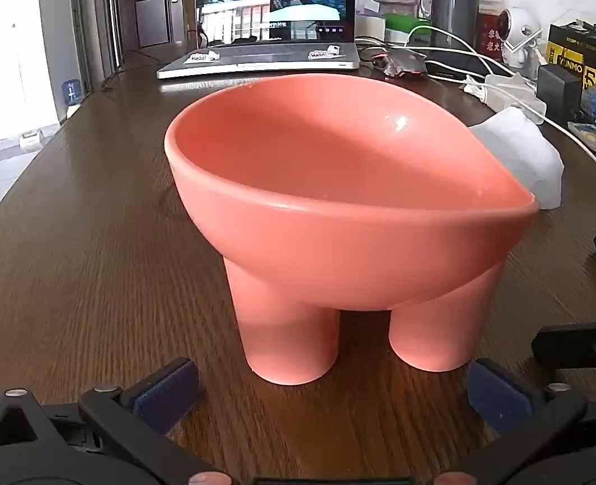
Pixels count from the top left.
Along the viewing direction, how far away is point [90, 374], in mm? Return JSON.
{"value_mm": 158}
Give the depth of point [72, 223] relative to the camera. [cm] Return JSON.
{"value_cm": 26.3}
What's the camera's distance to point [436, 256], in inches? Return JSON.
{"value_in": 3.6}
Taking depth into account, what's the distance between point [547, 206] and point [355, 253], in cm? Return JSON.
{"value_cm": 22.0}
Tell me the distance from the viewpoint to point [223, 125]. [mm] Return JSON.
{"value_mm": 155}
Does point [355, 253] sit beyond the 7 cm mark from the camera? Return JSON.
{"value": true}
